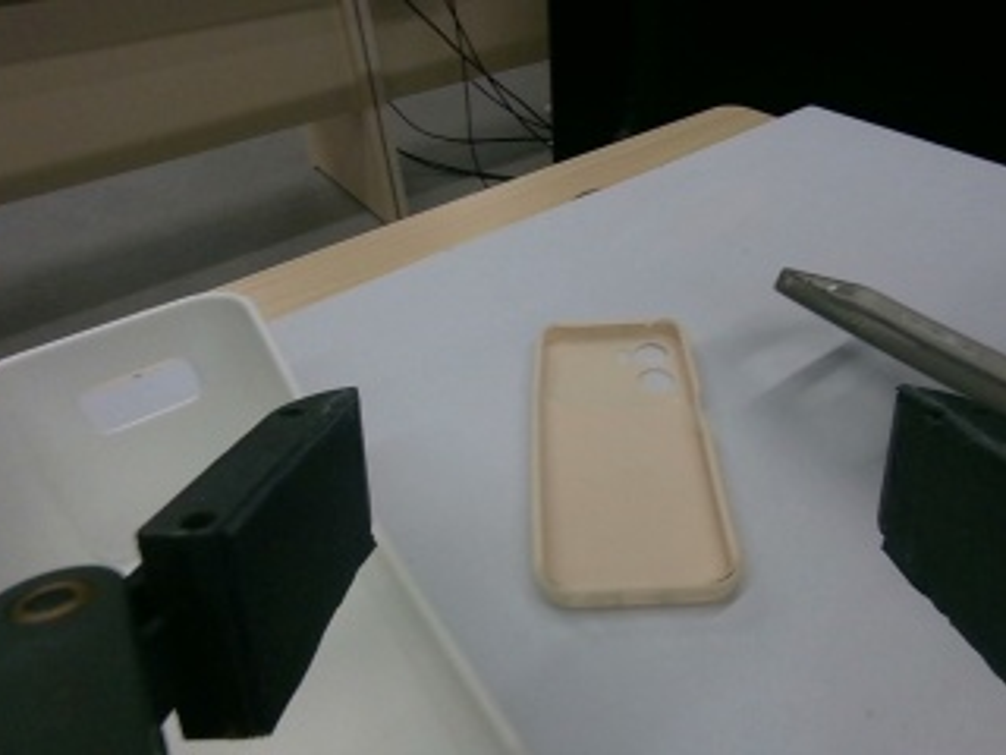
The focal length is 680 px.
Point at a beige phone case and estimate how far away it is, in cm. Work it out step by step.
Pixel: (633, 533)
Edges: (533, 467), (716, 460)
Span in the image = √((716 - 533)² + (467 - 460)²) = 183 px
Real span ≈ 8.5 cm
Depth = focal length × real span / span in the image = 680 × 8.5 / 183 = 31.6 cm
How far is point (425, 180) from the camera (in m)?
1.975
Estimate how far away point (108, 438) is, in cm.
26.5
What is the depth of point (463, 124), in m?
2.210
